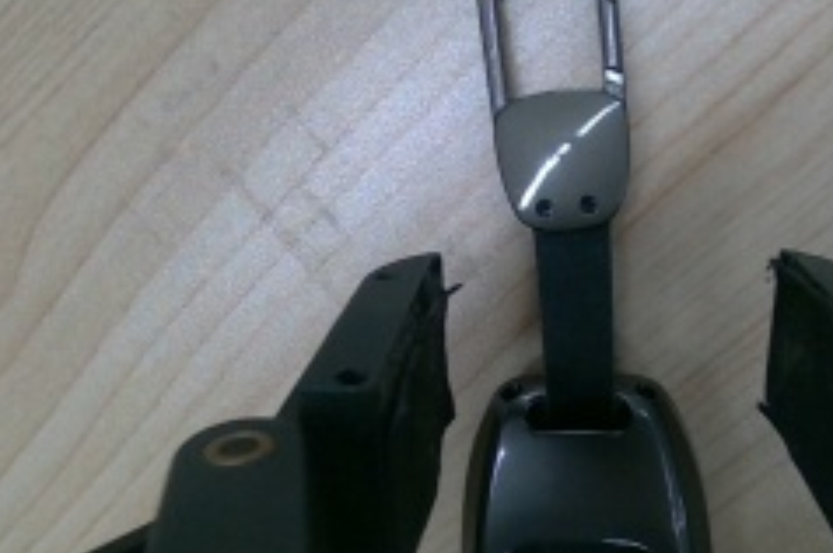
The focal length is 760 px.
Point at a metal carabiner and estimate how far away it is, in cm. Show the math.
Position in the image: (561, 127)
Edge pixels: (490, 94), (626, 81)
Size in the image = √((626 − 490)² + (94 − 81)²) = 137 px
Real size ≈ 2.1 cm
Depth = focal length × real size / size in the image = 760 × 2.1 / 137 = 11.6 cm
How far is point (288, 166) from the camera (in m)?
0.13
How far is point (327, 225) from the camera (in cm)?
13.1
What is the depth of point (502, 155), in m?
0.12
